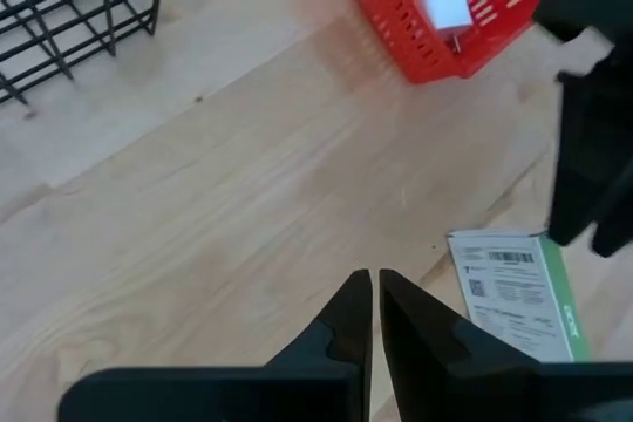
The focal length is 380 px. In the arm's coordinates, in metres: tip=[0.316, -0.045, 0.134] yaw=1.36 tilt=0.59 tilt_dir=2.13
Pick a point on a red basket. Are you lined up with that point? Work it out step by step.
Red basket: pixel (429, 62)
Going straight down, the gripper lands at: (255, 255)
Error right in the picture ≈ 0.105 m
Error up in the picture ≈ 0.127 m
Picture right, in the arm's axes = (cos(yaw), sin(yaw)) = (cos(1.36), sin(1.36)) = (0.209, 0.978)
Picture up, in the arm's axes = (-sin(yaw), cos(yaw)) = (-0.978, 0.209)
Move = error right × picture right + error up × picture up = 0.105 × (0.209, 0.978) + 0.127 × (-0.978, 0.209) = (-0.102, 0.129) m
Goal = tip + move = (0.316, -0.045) + (-0.102, 0.129) = (0.214, 0.084) m
Length of the move = √((-0.102)² + 0.129²) = 0.164 m
Lined up (within 0.02 m)? 0.164 ≥ 0.02, so no
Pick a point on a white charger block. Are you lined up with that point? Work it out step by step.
White charger block: pixel (457, 18)
Going straight down, the gripper lands at: (255, 255)
Error right in the picture ≈ 0.137 m
Error up in the picture ≈ 0.169 m
Picture right, in the arm's axes = (cos(yaw), sin(yaw)) = (cos(1.36), sin(1.36)) = (0.209, 0.978)
Picture up, in the arm's axes = (-sin(yaw), cos(yaw)) = (-0.978, 0.209)
Move = error right × picture right + error up × picture up = 0.137 × (0.209, 0.978) + 0.169 × (-0.978, 0.209) = (-0.137, 0.169) m
Goal = tip + move = (0.316, -0.045) + (-0.137, 0.169) = (0.179, 0.124) m
Length of the move = √((-0.137)² + 0.169²) = 0.218 m
Lined up (within 0.02 m)? 0.218 ≥ 0.02, so no
